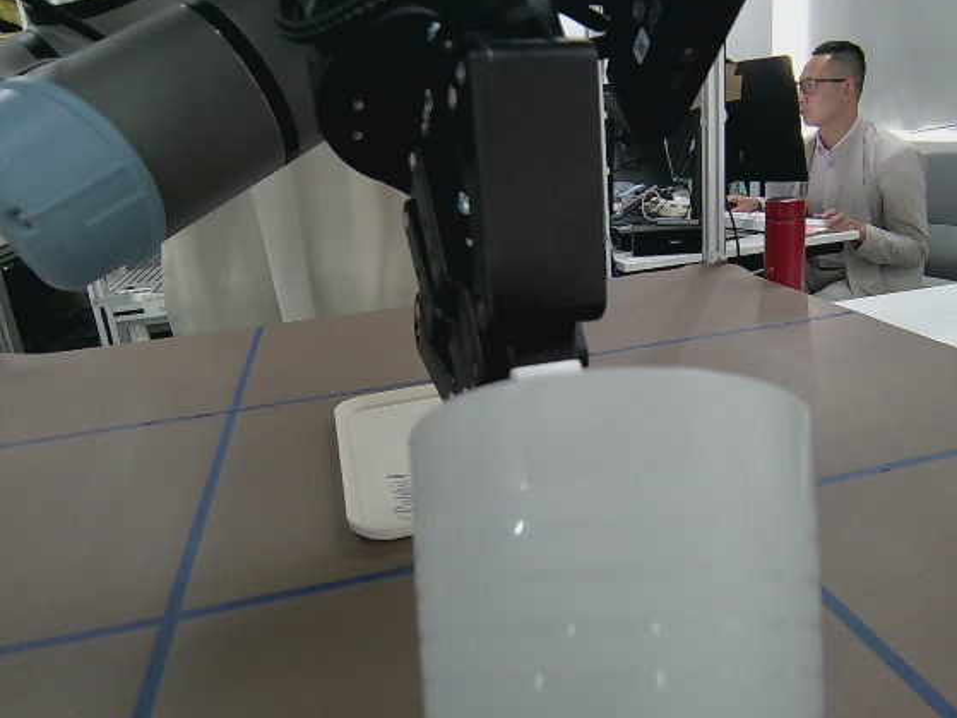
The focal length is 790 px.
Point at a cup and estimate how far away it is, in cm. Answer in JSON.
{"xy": [618, 533], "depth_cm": 12.2}
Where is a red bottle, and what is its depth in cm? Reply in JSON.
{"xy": [784, 213], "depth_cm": 126.2}
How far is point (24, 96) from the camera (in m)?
0.264
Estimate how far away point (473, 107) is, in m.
0.187
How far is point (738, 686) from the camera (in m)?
0.122
